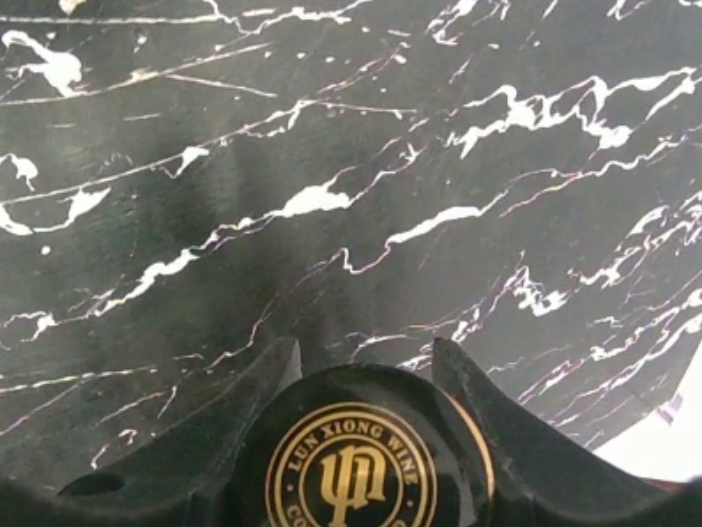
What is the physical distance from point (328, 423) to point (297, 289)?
19.2 centimetres

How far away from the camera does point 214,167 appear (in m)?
0.222

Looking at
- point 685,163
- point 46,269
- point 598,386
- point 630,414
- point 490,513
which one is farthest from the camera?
point 630,414

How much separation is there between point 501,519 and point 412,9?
18.4cm

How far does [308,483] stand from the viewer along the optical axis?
0.084 metres

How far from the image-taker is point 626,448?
65.0cm

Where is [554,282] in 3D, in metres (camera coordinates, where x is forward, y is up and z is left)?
(0.382, -0.010, -0.113)

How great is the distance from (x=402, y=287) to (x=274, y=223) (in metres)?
0.083

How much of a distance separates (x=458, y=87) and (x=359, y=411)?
0.635ft

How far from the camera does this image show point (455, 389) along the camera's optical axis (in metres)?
0.119

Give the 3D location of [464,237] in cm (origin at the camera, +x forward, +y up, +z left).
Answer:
(31.3, 1.2, -5.1)

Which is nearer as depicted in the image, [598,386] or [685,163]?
[685,163]

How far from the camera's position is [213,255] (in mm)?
244

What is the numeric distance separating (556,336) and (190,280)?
258 mm

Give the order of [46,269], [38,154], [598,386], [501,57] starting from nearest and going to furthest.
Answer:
[38,154], [46,269], [501,57], [598,386]

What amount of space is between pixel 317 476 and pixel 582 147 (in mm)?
272

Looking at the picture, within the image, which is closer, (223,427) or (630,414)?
(223,427)

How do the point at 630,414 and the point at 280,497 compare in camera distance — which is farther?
the point at 630,414

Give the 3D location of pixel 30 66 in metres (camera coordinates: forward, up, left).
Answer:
(0.175, 0.049, 0.080)

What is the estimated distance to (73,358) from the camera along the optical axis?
0.784 ft

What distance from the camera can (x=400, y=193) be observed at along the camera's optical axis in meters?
0.274

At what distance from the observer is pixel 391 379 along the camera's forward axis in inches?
3.59

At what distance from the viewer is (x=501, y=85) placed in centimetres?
26.7
